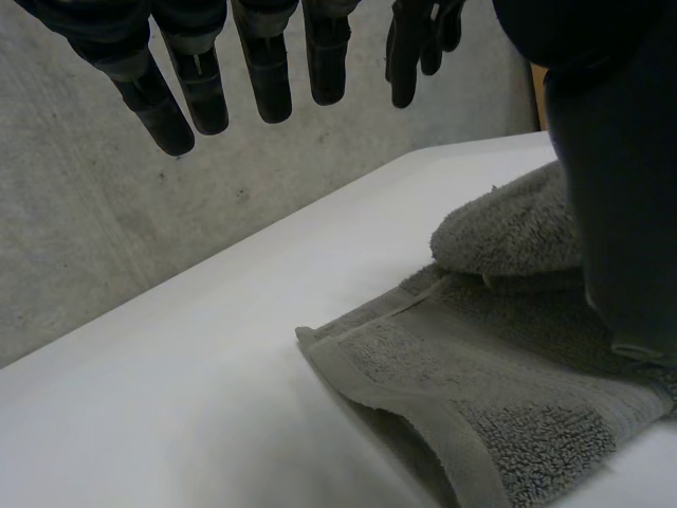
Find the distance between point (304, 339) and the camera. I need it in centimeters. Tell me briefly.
From where the picture was taken, point (304, 339) is about 32.6 cm away.

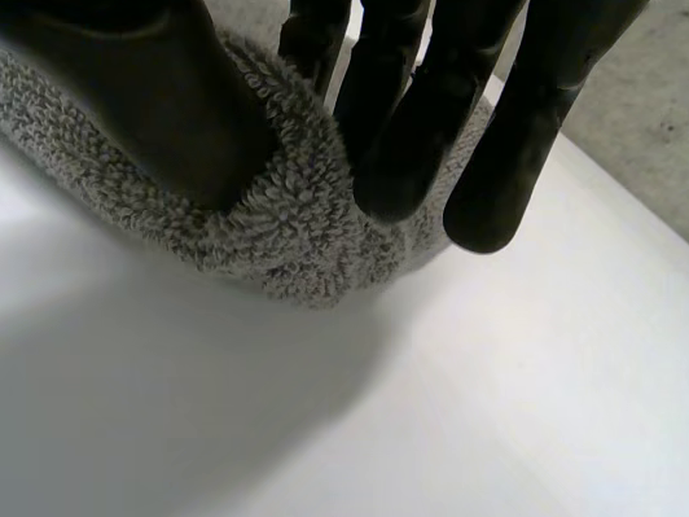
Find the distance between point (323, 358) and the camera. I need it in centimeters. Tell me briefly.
From where the picture was taken, point (323, 358) is about 16.3 cm away.

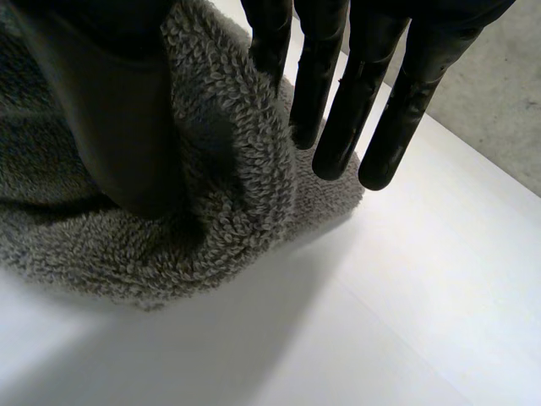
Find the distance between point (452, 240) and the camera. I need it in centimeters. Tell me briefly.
From where the picture was taken, point (452, 240) is about 32.0 cm away.

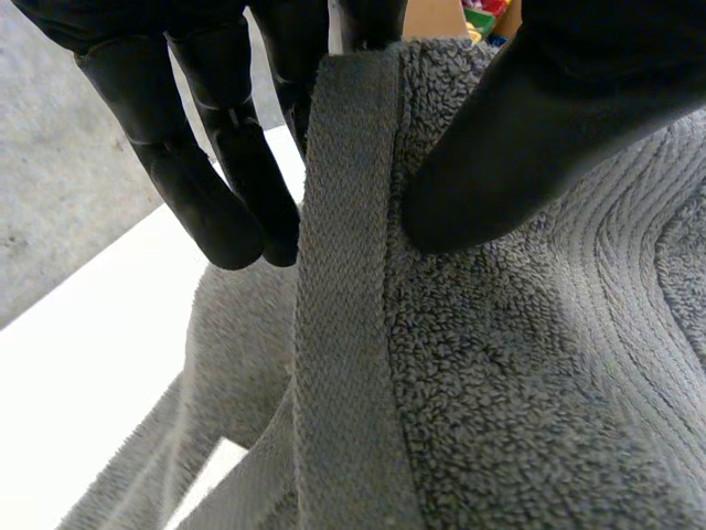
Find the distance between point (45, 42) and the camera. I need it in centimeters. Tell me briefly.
From where the picture was taken, point (45, 42) is about 57.8 cm away.

